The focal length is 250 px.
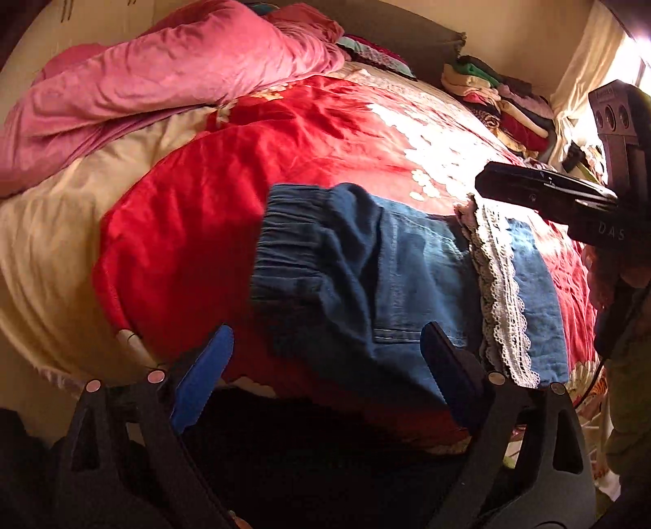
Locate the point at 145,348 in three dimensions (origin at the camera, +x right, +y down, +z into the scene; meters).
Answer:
(-0.117, 0.058, 0.126)

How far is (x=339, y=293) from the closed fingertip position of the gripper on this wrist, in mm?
19

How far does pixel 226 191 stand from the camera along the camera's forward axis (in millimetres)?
197

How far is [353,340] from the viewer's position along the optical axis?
125mm

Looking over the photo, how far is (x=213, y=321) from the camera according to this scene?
0.480ft

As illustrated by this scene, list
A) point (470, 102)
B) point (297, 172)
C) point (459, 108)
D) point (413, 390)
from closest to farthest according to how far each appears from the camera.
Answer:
point (413, 390) < point (297, 172) < point (459, 108) < point (470, 102)

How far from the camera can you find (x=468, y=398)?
0.211 ft

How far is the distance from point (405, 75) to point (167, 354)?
6.092ft

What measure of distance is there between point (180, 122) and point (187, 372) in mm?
376

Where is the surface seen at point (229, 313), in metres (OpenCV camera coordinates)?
(-0.062, 0.035, 0.151)

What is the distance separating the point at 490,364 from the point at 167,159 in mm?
342

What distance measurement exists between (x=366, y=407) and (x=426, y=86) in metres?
1.821

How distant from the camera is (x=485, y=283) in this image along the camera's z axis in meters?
0.189

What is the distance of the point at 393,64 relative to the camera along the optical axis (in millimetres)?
1260

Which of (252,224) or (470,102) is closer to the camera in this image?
(252,224)

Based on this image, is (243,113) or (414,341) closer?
(414,341)

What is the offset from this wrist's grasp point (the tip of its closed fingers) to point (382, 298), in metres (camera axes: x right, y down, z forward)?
(0.034, -0.012, 0.013)

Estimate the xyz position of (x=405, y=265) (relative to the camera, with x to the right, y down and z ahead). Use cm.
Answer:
(5.7, 0.4, 17.0)

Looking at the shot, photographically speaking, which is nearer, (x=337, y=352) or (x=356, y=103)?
(x=337, y=352)

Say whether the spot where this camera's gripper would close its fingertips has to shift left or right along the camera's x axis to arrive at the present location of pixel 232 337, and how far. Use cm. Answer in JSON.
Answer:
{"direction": "left", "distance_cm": 4.4}

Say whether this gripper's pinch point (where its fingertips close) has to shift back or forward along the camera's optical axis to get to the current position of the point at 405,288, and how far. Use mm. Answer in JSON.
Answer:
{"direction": "forward", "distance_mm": 28}

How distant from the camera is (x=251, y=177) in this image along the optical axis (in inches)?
8.29

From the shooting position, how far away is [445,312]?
0.174 m

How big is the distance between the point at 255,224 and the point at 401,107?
56.9 centimetres

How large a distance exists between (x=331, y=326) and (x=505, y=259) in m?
0.195

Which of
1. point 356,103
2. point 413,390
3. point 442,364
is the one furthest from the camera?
point 356,103

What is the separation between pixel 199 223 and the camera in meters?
0.177
